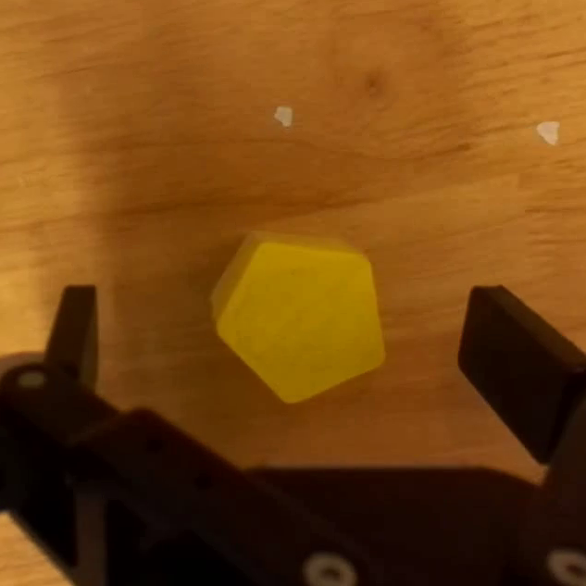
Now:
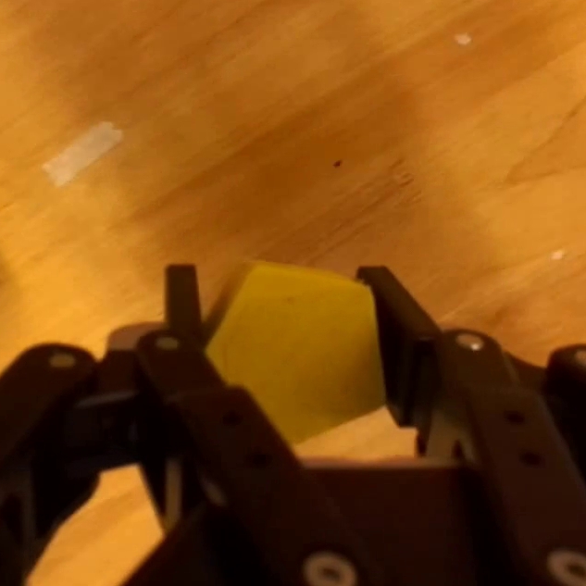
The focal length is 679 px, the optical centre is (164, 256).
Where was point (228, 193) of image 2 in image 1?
out of view
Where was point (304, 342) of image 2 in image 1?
moved
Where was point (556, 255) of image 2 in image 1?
out of view
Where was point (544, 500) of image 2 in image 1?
on the gripper
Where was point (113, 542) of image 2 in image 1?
out of view
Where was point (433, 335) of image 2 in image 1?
on the gripper
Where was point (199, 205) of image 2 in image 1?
out of view
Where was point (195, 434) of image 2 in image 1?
on the gripper
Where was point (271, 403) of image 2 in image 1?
moved
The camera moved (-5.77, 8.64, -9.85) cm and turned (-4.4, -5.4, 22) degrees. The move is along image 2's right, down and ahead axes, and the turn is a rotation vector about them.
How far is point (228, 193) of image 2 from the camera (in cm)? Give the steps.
In image 1: out of view, so can't triangulate
Estimated depth ≈ 32.2 cm
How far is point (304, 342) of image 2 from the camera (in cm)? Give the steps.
In image 1: it moved, so can't triangulate
Estimated depth ≈ 15.0 cm
